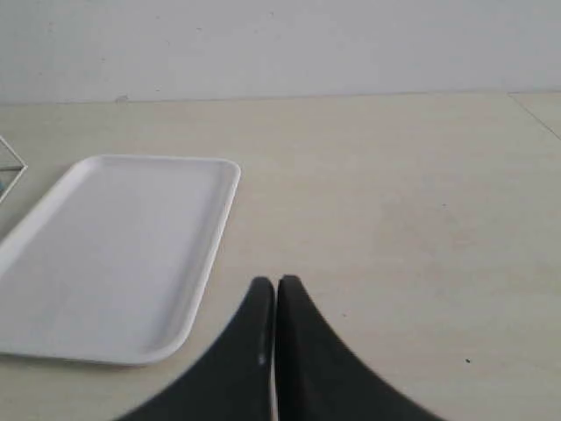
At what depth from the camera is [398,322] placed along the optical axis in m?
0.318

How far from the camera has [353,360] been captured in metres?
0.078

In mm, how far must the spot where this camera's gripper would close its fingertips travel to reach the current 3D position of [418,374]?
207

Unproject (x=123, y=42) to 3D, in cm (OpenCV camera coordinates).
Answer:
(-22.0, -21.1, 61.4)

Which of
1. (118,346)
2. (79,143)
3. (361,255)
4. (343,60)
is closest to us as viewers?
(118,346)

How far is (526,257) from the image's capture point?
37.0cm

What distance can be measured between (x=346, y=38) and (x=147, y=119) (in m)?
0.303

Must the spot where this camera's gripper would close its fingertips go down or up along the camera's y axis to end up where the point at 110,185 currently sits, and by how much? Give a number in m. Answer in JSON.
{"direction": "up", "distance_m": 0.039}

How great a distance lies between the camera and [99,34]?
607mm

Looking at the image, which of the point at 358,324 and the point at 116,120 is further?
the point at 116,120

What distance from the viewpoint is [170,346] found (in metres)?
0.302

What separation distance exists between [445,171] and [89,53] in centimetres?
50.9

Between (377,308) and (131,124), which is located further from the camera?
(131,124)

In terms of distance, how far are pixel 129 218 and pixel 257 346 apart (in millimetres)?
375

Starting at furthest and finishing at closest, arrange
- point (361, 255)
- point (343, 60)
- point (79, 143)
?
point (343, 60) → point (79, 143) → point (361, 255)

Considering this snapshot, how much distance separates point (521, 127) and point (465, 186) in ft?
0.578

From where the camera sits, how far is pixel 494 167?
0.487 m

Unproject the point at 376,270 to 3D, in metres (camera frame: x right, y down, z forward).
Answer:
(0.081, 0.065, 0.362)

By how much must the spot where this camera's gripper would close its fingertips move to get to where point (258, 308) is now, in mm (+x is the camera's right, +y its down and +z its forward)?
(-4, -6, -24)

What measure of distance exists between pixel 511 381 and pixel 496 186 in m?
0.232

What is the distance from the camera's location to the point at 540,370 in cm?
28.4

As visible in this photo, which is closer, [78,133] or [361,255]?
[361,255]

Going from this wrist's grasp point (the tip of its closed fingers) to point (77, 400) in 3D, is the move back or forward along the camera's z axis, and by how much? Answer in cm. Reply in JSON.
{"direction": "forward", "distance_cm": 15.7}

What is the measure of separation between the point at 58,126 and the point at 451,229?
524 mm

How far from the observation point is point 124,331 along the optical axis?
31.8cm

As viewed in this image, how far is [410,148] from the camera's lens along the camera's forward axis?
0.527 metres

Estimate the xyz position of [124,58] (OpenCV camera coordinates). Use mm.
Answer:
(-223, -193, 628)
